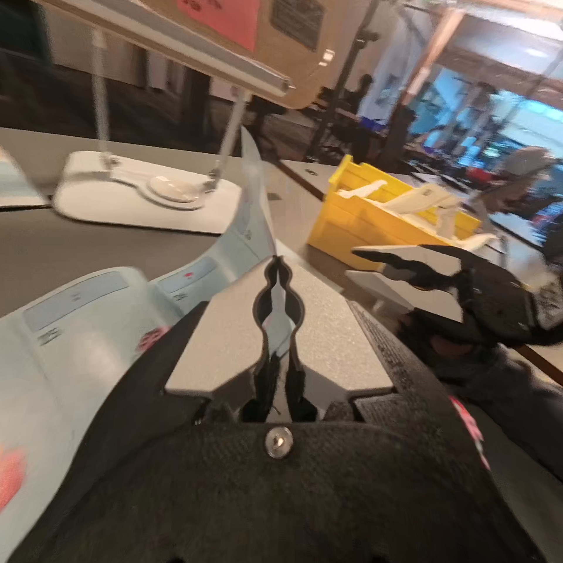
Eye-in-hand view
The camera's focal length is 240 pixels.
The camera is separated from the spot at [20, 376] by 120 mm.
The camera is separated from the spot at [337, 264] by 367 mm.
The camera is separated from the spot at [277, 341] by 219 mm.
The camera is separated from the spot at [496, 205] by 1619 mm.
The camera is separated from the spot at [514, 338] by 198 mm.
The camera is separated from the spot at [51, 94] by 1942 mm.
